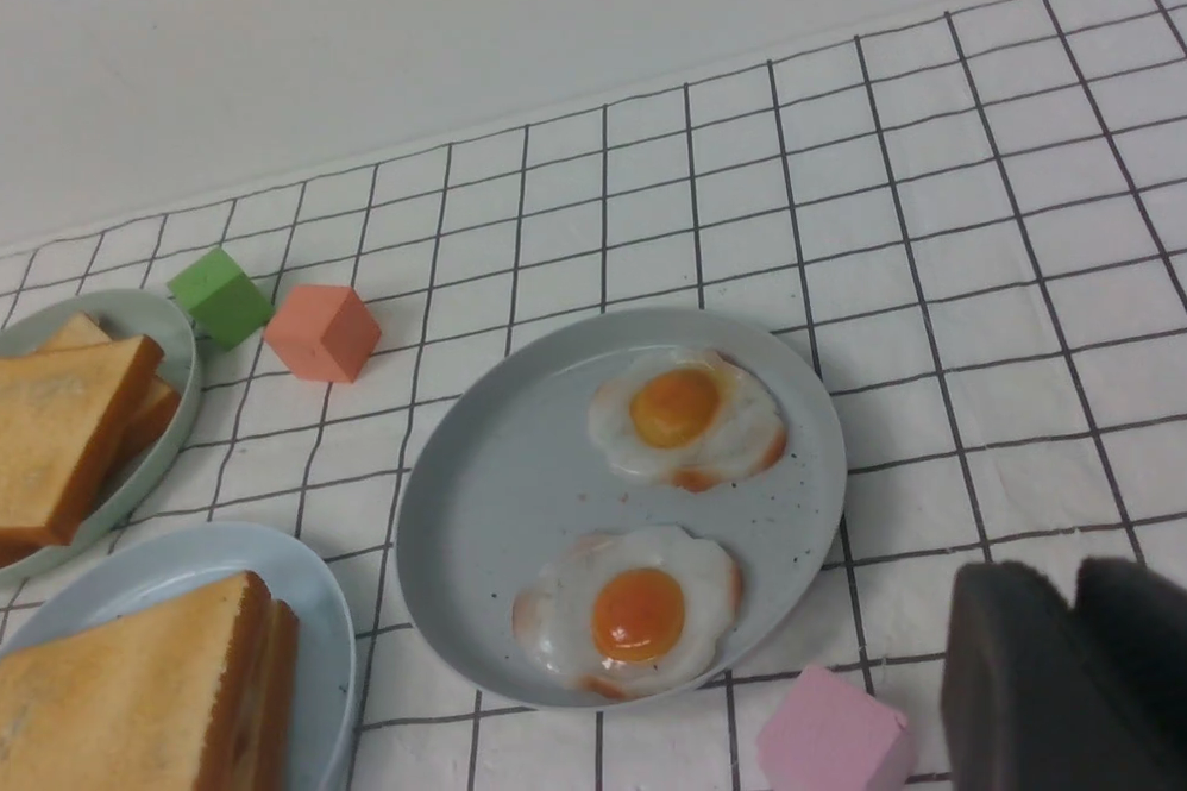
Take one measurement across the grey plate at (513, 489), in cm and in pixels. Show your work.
Real size ≈ 18.4 cm
Edges: (398, 560), (844, 454)
Size in pixels = √((844 − 398)² + (560 − 454)²) = 458 px
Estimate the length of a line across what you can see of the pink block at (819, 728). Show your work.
Real size ≈ 4.3 cm
Edges: (762, 728), (906, 728)
Size in pixels = 906 − 762 = 144 px
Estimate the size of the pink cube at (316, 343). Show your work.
Real size ≈ 5.4 cm
Edges: (296, 376), (350, 288)
Size in pixels = √((350 − 296)² + (376 − 288)²) = 103 px
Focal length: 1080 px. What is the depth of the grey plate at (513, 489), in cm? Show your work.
Depth = focal length × real size ÷ size in pixels = 1080 × 18.4 ÷ 458 = 43.4 cm
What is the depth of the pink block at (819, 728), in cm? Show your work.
Depth = focal length × real size ÷ size in pixels = 1080 × 4.3 ÷ 144 = 32.2 cm
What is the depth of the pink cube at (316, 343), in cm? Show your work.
Depth = focal length × real size ÷ size in pixels = 1080 × 5.4 ÷ 103 = 56.6 cm
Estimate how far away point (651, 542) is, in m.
0.418
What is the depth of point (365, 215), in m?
0.629
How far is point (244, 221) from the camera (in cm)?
66.3
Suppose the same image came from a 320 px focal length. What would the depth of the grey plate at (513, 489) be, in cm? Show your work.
Depth = focal length × real size ÷ size in pixels = 320 × 18.4 ÷ 458 = 12.9 cm
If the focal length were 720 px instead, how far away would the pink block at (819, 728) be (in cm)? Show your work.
Depth = focal length × real size ÷ size in pixels = 720 × 4.3 ÷ 144 = 21.5 cm
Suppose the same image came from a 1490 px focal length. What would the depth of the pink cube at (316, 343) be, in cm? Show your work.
Depth = focal length × real size ÷ size in pixels = 1490 × 5.4 ÷ 103 = 78.1 cm
